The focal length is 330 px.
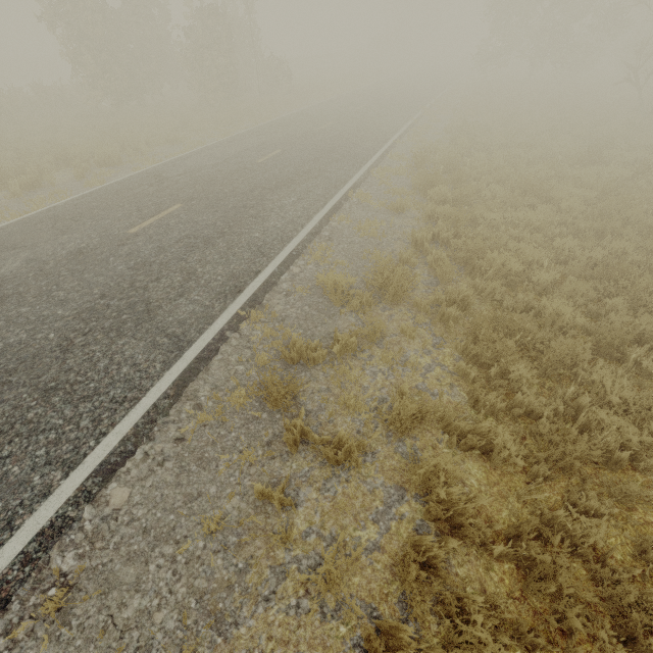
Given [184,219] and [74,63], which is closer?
[184,219]

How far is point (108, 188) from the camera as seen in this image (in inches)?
392

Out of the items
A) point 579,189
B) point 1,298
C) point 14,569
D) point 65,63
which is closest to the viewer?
point 14,569

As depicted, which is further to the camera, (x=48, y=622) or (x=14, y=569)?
(x=14, y=569)

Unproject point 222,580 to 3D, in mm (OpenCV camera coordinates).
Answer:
(-917, 2245, 2891)

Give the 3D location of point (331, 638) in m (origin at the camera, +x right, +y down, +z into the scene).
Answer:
(0.04, 2.49, 2.61)

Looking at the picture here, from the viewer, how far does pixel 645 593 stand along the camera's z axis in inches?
108

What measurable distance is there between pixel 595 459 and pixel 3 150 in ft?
66.2

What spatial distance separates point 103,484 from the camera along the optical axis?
347 centimetres

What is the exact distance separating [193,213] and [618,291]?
907 centimetres

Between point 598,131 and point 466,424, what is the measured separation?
59.9 ft

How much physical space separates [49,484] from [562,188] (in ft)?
41.8

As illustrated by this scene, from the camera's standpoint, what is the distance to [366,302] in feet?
18.9

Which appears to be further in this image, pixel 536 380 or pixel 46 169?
pixel 46 169

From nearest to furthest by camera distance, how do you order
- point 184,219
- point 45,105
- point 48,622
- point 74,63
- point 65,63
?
point 48,622
point 184,219
point 74,63
point 45,105
point 65,63

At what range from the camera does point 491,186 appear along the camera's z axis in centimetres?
941

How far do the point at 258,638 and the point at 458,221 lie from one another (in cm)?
778

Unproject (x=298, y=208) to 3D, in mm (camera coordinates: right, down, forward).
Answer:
(-738, -3099, 8586)

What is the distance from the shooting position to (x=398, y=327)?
5379 millimetres

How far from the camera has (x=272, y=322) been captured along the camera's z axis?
5477mm

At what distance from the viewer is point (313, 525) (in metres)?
3.21

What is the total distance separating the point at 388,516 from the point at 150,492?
249cm

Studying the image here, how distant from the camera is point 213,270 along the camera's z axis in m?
6.31
